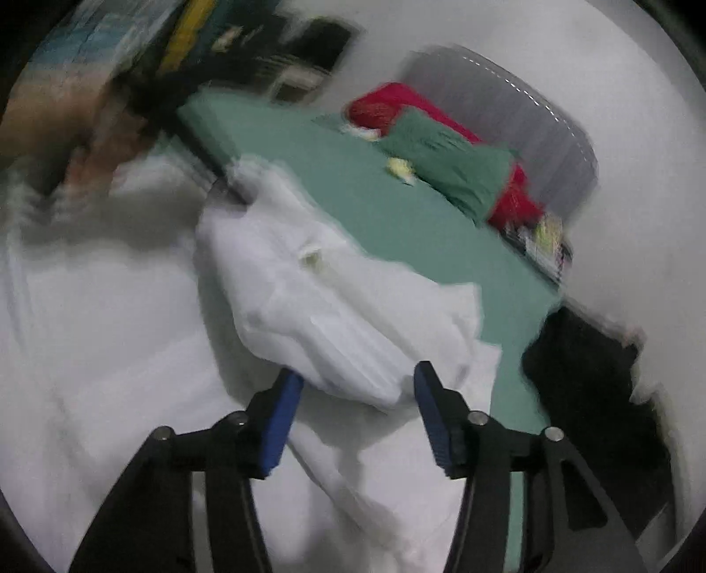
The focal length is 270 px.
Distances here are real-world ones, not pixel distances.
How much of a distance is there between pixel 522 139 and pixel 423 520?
6.408ft

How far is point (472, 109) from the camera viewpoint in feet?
4.426

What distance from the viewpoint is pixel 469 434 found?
2.81 inches

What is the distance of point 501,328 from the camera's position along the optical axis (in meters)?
0.357

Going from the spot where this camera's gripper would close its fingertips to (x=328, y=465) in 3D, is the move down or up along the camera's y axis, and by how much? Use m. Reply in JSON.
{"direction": "down", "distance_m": 0.058}

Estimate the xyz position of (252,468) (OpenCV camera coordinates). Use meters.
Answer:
(-0.029, 0.051, 0.062)

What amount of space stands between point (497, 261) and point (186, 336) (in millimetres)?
668

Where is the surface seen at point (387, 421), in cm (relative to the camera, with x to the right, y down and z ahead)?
(2.2, 8.3, 16.1)

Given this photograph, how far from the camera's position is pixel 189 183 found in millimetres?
243

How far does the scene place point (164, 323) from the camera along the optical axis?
0.134m

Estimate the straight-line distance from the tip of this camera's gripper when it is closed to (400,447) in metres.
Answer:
0.073

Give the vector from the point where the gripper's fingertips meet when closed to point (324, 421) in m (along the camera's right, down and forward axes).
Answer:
(-0.018, 0.038, 0.016)

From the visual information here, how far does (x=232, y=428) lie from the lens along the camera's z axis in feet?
0.233

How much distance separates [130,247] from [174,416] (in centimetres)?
13.7

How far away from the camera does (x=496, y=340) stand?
32.5 centimetres

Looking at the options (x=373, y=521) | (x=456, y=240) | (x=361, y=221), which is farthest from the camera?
(x=456, y=240)

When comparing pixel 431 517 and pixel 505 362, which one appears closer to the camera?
pixel 431 517

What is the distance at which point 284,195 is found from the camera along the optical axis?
157 mm

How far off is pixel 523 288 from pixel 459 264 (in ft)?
0.884

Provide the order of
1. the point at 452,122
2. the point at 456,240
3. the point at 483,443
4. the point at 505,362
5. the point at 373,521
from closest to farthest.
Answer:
the point at 483,443, the point at 373,521, the point at 505,362, the point at 456,240, the point at 452,122

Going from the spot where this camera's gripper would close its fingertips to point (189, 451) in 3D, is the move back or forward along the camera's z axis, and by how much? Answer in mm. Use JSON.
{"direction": "back", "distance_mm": 68}

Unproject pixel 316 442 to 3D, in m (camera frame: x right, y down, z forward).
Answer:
(-0.021, 0.083, 0.134)

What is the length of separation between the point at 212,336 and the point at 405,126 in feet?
4.154

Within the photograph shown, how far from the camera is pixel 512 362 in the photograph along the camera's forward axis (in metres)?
0.307

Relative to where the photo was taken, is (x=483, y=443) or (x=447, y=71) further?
(x=447, y=71)

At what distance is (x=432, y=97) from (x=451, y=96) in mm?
132

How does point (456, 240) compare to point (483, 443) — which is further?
point (456, 240)
